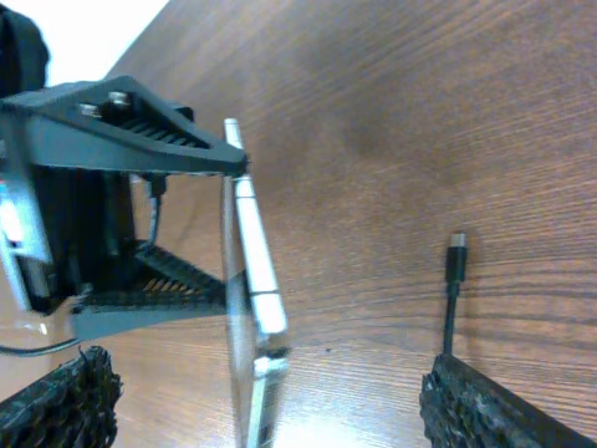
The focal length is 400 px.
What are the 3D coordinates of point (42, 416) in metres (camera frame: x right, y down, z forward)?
(-0.043, 0.032, 0.064)

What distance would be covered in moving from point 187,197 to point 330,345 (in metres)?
0.24

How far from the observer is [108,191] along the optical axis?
0.20m

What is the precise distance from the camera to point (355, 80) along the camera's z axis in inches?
11.39

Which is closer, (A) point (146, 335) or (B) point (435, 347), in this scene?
(B) point (435, 347)

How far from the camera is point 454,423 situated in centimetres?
8.4

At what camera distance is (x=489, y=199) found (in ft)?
0.70

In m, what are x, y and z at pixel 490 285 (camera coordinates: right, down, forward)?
(0.096, 0.031, 0.208)

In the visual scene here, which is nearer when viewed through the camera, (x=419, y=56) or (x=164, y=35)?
(x=419, y=56)

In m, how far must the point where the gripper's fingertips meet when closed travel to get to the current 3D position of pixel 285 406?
0.22

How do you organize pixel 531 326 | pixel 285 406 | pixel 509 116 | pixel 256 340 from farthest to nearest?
pixel 285 406 → pixel 509 116 → pixel 531 326 → pixel 256 340

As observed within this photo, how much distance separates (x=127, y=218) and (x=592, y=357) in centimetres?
23.3

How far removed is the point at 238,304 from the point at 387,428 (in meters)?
0.14

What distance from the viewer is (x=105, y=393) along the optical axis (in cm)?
8.8

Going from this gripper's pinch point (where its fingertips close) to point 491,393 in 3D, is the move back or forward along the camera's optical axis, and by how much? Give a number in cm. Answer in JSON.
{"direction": "back", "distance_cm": 2.2}

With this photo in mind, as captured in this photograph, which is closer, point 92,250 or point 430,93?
point 92,250

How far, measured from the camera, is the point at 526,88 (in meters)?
0.21

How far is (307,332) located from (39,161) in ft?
0.66

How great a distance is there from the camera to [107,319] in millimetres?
189

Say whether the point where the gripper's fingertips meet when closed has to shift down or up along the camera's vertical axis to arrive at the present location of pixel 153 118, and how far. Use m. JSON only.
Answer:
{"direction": "up", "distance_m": 0.082}

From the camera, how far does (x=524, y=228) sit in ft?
0.66

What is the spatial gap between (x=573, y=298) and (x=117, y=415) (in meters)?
0.50

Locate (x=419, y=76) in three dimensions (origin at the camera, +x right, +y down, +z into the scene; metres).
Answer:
(0.074, -0.091, 0.253)

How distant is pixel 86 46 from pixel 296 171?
0.49 m

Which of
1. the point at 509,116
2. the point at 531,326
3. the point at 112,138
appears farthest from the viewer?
the point at 509,116

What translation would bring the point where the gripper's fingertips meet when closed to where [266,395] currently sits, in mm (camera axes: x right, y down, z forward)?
(-2, 10, 11)

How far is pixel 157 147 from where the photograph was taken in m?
0.15
